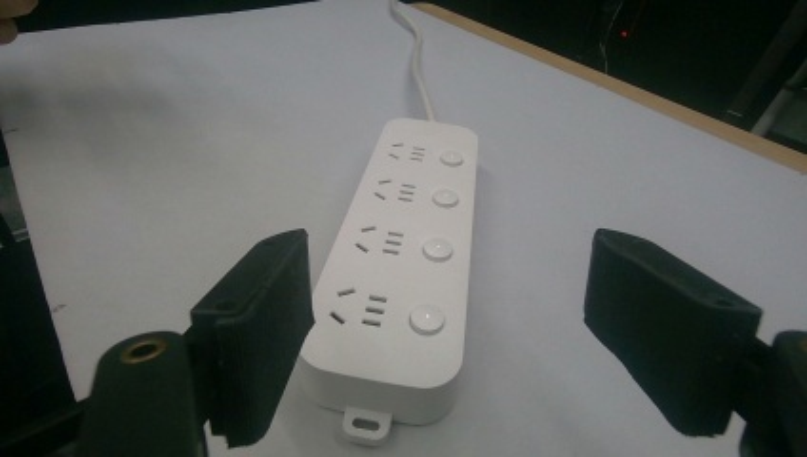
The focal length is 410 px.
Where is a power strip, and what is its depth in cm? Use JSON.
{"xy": [385, 343], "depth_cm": 16.3}
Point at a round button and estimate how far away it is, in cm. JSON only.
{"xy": [427, 318], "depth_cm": 17.1}
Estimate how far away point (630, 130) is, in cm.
38.4
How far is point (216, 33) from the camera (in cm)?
48.0
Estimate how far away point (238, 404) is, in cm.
6.7
